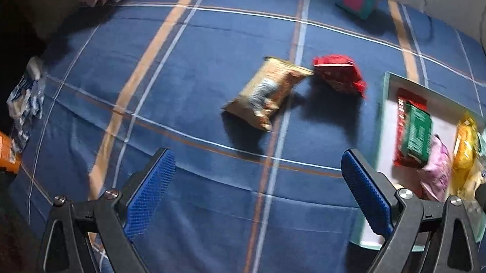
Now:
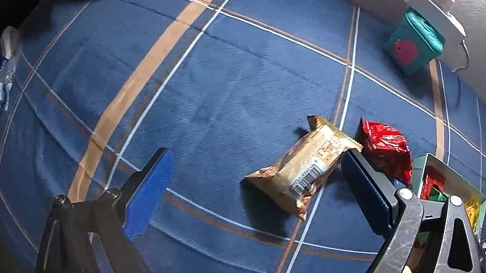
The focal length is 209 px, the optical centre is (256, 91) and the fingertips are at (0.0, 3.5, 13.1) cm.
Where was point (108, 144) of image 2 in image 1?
[127, 109]
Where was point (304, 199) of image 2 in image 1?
[264, 111]
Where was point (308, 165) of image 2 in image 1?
[260, 84]
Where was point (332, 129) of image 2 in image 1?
[280, 60]
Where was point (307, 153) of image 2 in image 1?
[260, 77]
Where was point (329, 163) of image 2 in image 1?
[278, 80]
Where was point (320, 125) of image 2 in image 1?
[269, 59]
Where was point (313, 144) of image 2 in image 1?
[263, 71]
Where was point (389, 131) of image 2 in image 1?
[337, 56]
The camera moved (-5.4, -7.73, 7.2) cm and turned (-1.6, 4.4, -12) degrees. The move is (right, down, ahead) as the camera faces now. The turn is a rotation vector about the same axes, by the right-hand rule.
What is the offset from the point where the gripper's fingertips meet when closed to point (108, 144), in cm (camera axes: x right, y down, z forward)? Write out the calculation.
Same point in image 1: (127, 109)
Lens distortion: too large to triangulate
Depth by eye: about 17.4 cm
Right of the camera: about -15.6 cm
Down from the camera: about 5.5 cm
From the fingertips = (right, down, depth) - fingertips = (-15.6, 5.5, 17.4) - (0.0, 3.5, 13.1) = (-15.6, 2.0, 4.3) cm
Between the fingers? no
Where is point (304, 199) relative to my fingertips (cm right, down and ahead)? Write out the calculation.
Same point in image 1: (264, 111)
Lens distortion: too large to triangulate
Depth by eye: about 15.8 cm
Right of the camera: about 4.1 cm
Down from the camera: about 9.3 cm
From the fingertips = (right, down, depth) - fingertips = (4.1, 9.3, 15.8) - (0.0, 3.5, 13.1) = (4.1, 5.8, 2.7) cm
Between the fingers? no
